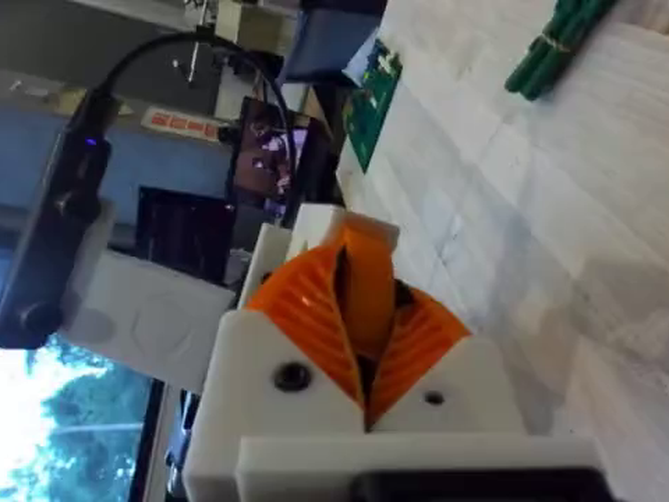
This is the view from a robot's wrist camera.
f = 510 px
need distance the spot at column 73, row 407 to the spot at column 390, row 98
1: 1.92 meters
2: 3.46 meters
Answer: 2
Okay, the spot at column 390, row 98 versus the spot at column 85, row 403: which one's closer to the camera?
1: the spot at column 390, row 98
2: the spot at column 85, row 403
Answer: 1
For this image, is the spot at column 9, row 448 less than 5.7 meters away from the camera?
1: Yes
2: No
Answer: 1
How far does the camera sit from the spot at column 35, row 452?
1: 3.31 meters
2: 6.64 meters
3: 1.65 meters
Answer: 1
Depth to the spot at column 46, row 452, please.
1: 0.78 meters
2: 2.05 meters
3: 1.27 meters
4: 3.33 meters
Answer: 4
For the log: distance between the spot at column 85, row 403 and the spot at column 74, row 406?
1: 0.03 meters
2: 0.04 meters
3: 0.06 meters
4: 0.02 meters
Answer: 3
